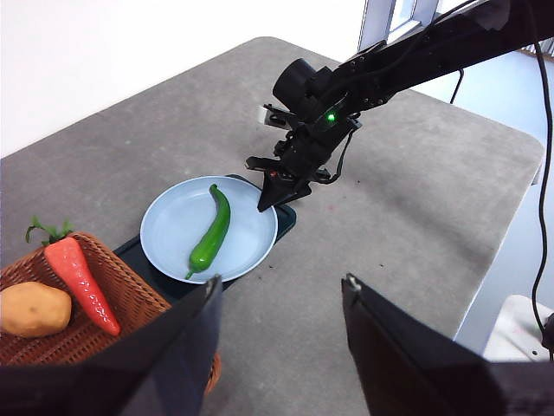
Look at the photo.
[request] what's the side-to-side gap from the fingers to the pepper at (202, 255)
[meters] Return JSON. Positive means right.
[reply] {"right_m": -0.113}
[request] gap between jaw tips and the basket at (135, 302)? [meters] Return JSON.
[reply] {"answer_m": 0.393}
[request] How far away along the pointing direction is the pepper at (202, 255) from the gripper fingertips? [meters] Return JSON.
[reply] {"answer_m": 0.377}
